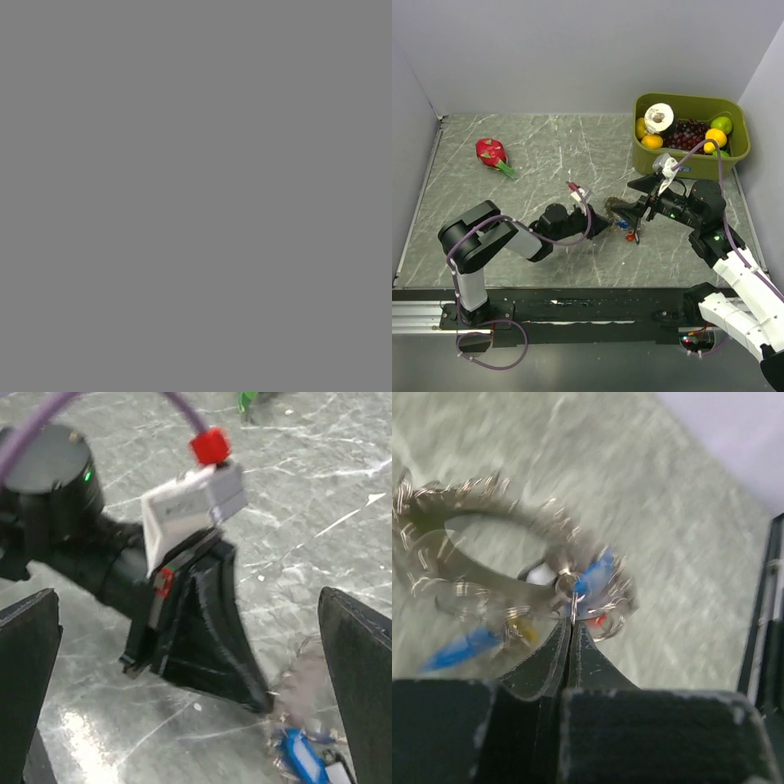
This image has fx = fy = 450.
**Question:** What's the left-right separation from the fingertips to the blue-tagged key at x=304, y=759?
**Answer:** Right: 8.3 cm.

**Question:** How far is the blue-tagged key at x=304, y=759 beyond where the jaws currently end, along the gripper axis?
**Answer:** 1.2 cm.

